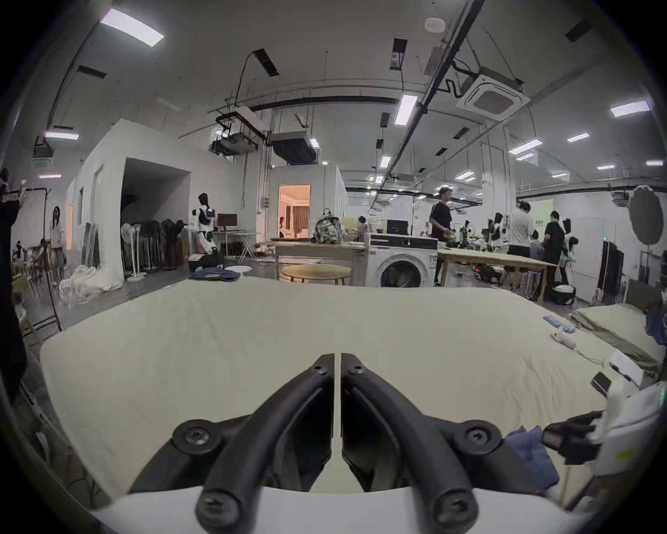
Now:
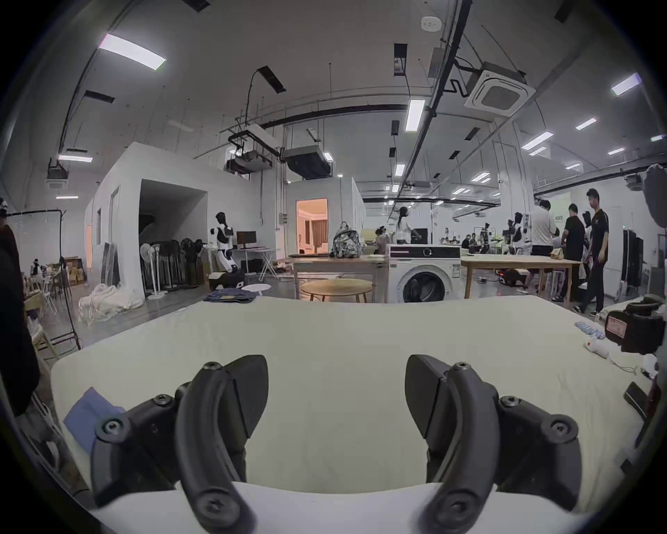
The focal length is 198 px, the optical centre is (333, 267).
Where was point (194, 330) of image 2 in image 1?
[182, 306]
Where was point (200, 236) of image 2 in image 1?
[182, 217]
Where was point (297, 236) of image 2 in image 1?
[278, 221]
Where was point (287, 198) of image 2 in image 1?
[270, 182]
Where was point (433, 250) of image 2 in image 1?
[412, 241]
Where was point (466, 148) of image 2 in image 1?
[454, 146]
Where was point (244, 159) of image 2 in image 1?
[229, 140]
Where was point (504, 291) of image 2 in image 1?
[479, 285]
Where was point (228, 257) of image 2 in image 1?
[209, 239]
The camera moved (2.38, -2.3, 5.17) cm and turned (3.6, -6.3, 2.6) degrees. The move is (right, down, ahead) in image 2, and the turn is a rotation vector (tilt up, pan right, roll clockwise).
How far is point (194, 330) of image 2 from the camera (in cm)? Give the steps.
In image 1: (182, 306)
Lens distortion: too large to triangulate
Depth by eye ~ 59.2 cm
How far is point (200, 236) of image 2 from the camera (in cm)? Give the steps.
In image 1: (182, 217)
Lens distortion: too large to triangulate
Depth by eye ~ 431.9 cm
